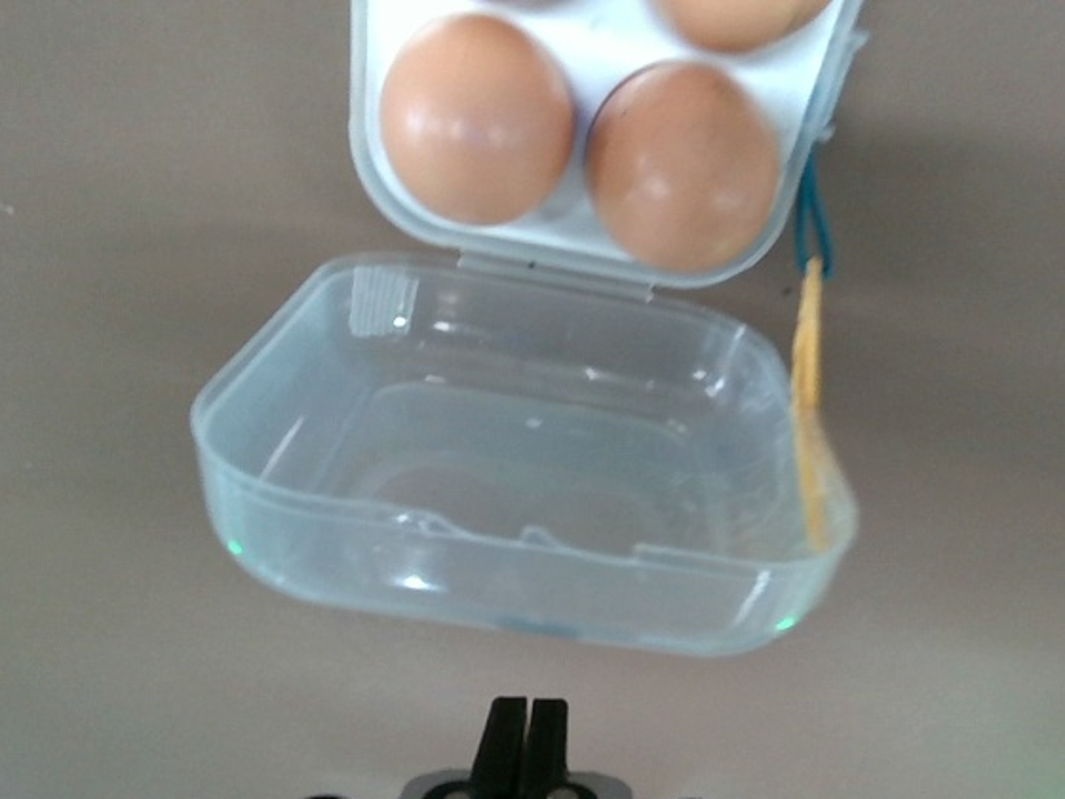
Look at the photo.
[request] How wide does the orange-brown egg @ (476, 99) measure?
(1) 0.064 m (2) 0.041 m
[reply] 2
